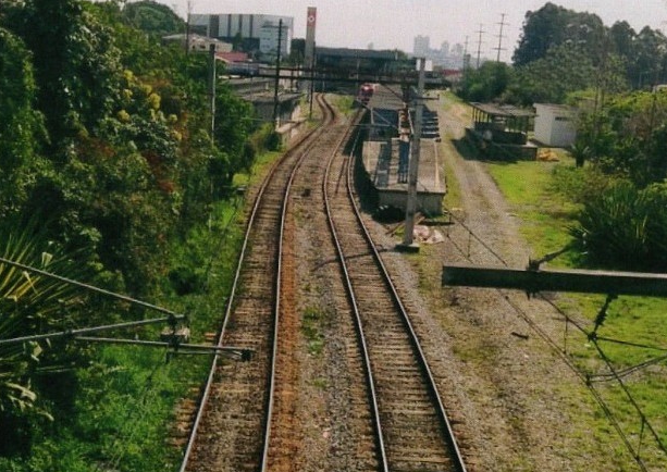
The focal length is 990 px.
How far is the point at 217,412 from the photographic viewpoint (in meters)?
15.2

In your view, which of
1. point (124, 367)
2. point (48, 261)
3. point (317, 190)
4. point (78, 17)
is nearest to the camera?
point (48, 261)

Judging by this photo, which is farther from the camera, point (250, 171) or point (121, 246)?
point (250, 171)

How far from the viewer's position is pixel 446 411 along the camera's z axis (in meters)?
15.6

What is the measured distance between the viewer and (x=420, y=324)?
67.6ft

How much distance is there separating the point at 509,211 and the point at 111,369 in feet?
76.8

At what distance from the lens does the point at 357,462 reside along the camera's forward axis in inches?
536

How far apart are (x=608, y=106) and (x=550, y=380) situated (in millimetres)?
39212

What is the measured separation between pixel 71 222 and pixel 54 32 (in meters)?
4.87

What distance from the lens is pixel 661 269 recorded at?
25676 mm

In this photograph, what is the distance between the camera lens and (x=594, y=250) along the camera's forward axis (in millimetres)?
27334

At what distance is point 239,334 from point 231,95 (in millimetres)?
19492

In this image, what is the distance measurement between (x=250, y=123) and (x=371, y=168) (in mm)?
6035

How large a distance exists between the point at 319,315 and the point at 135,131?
609 cm

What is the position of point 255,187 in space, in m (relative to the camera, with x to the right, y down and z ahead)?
(-3.07, -1.89, 38.62)

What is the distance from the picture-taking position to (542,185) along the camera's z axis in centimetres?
4460

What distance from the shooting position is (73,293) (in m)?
14.2

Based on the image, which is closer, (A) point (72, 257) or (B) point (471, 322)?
(A) point (72, 257)

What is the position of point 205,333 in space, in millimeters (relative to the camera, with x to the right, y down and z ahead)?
(-2496, 1892, 19201)

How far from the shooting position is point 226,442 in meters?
14.1

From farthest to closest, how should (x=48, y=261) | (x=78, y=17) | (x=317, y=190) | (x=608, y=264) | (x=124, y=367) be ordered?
1. (x=317, y=190)
2. (x=608, y=264)
3. (x=78, y=17)
4. (x=124, y=367)
5. (x=48, y=261)

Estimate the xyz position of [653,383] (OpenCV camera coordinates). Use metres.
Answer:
(5.64, 2.60, 17.60)
